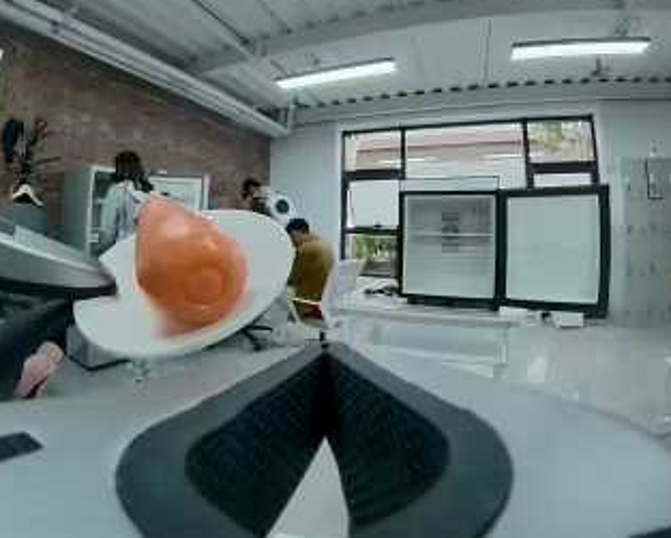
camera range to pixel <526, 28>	2.10 m
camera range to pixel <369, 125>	4.23 m
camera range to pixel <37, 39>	1.52 m
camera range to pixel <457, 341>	1.41 m
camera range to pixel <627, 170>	3.00 m
